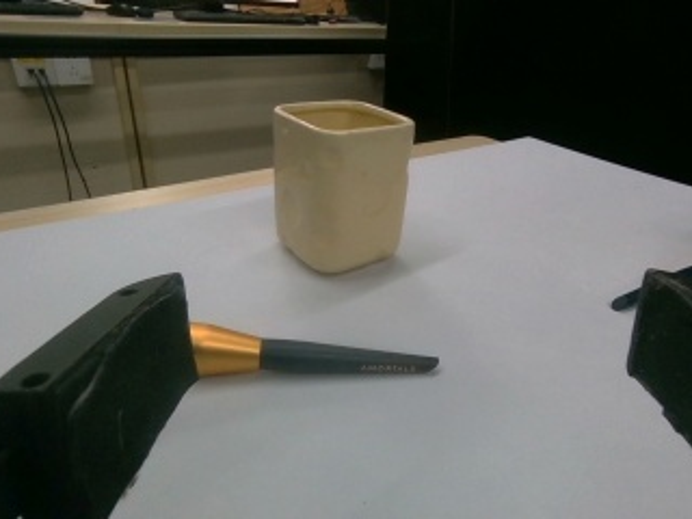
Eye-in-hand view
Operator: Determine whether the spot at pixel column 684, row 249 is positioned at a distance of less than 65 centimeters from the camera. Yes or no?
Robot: Yes.
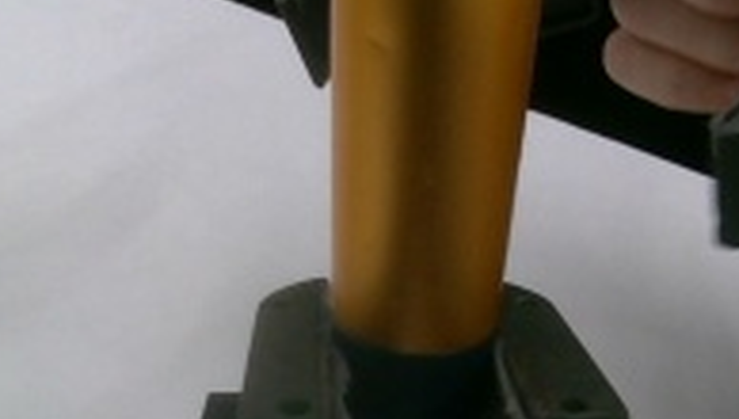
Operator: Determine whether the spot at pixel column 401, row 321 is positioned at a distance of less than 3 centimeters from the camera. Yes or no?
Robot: No.
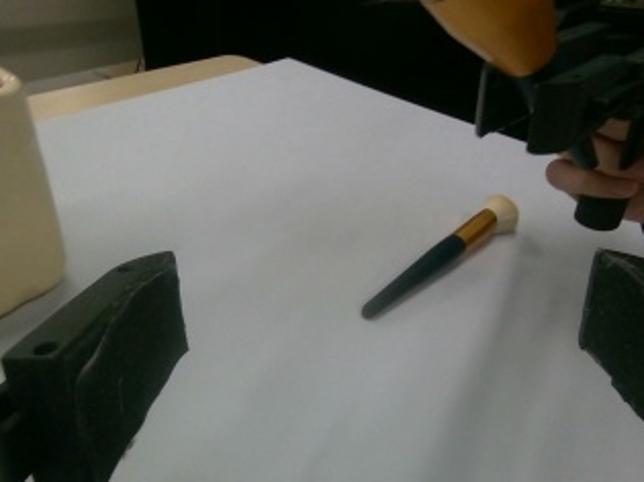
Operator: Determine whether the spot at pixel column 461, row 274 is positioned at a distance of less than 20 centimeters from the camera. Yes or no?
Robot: No.
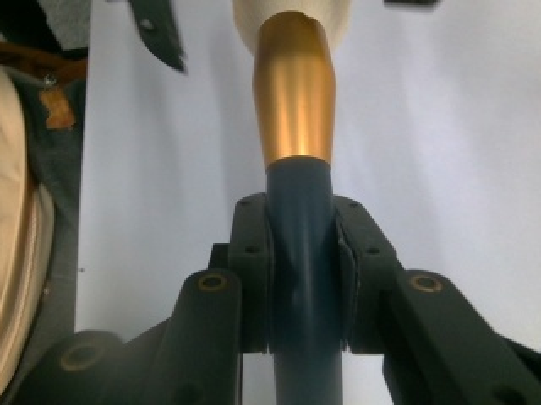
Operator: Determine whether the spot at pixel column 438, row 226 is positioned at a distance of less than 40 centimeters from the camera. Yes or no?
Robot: Yes.
